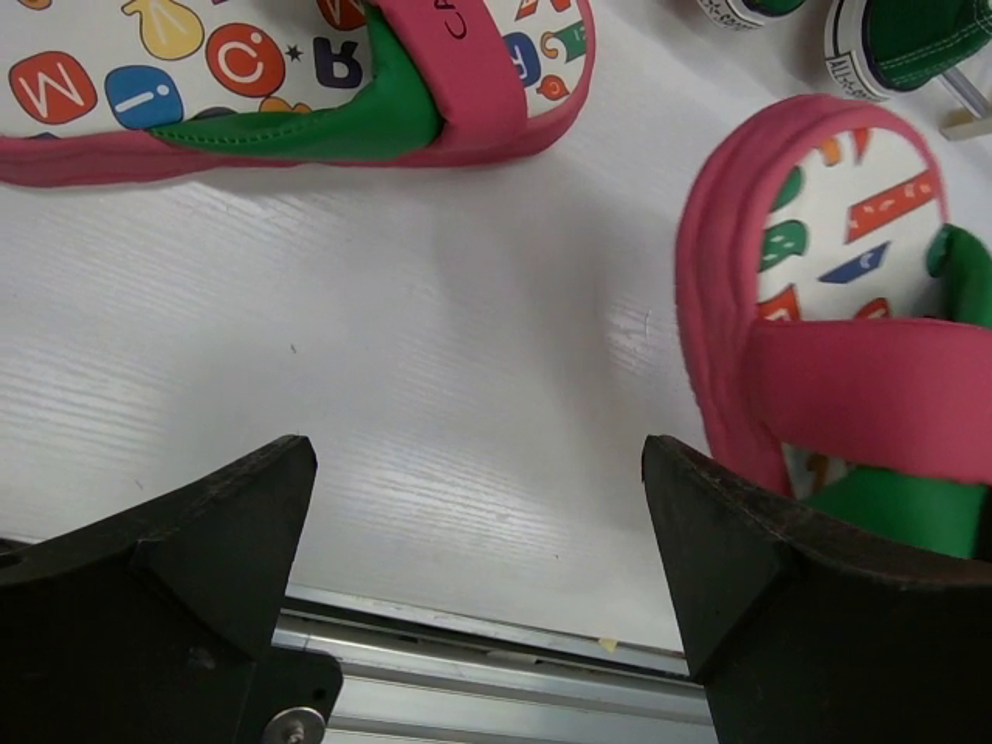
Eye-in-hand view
Operator: If the camera fired its flash, would the green sneaker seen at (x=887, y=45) catch less of that light than the flip-flop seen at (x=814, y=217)?
(A) no
(B) yes
Robot: B
Operator: Scanning upward from the bottom edge of the image, which of the green sneaker or the flip-flop do you hit last?
(A) the green sneaker
(B) the flip-flop
Robot: A
Operator: After exchanging the positions of the green sneaker and the flip-flop, would the camera see the flip-flop as the more distant of the two?
(A) no
(B) yes
Robot: B
Operator: Seen from the camera, would moving rightward make the gripper's sideways miss of the green sneaker worse?
(A) yes
(B) no
Robot: B
